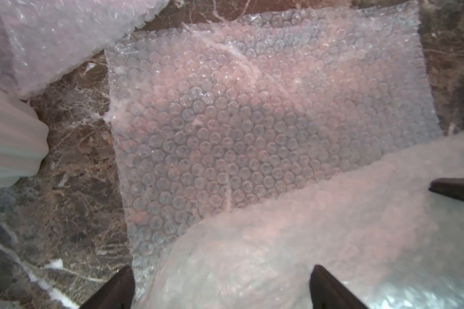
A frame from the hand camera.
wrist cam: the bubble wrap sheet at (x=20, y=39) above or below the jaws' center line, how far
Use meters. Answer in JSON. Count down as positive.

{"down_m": -0.098}

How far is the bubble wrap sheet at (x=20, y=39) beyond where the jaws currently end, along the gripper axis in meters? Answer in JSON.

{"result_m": 0.075}

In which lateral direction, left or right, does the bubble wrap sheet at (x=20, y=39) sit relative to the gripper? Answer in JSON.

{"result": "left"}

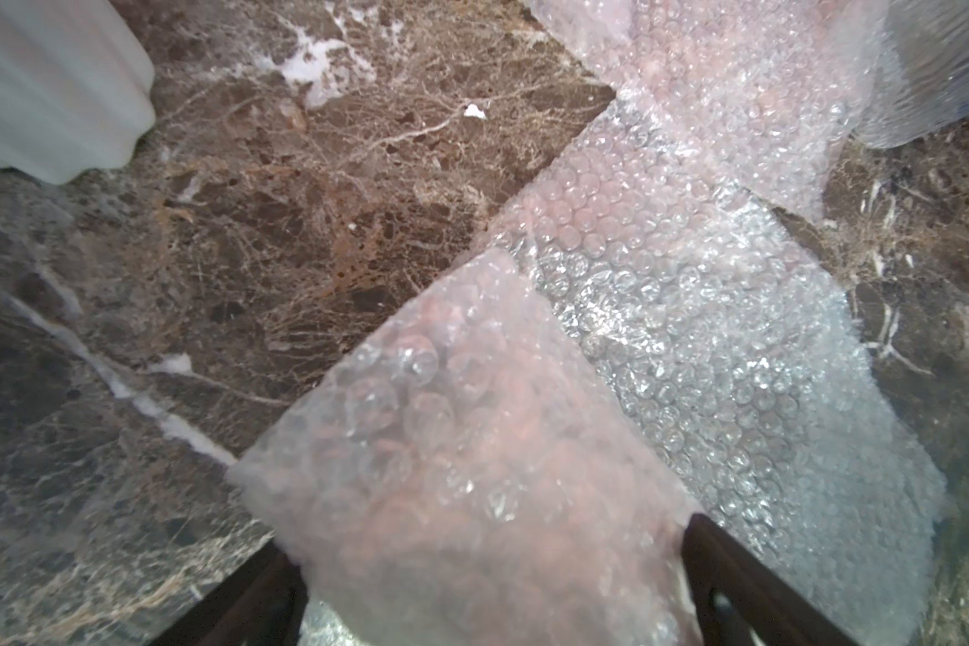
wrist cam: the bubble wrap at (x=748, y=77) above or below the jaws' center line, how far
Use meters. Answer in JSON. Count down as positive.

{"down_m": -0.109}

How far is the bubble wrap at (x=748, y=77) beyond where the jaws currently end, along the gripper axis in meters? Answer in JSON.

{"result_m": 0.176}

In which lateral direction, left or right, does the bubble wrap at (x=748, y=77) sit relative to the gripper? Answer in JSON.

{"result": "right"}

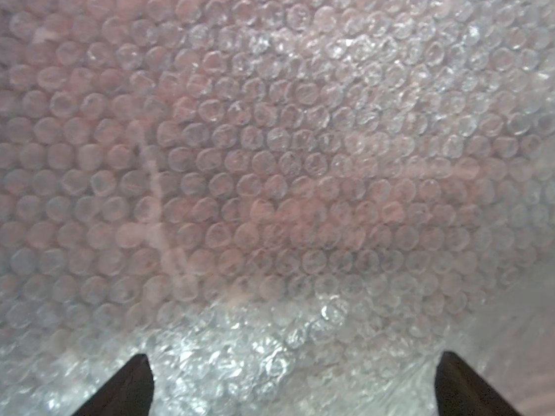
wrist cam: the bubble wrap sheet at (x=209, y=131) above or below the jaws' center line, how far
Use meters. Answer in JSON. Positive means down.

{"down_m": -0.045}

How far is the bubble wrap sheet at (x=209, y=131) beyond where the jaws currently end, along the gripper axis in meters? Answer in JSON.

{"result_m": 0.065}

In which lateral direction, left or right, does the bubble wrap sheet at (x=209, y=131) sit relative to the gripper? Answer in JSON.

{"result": "left"}

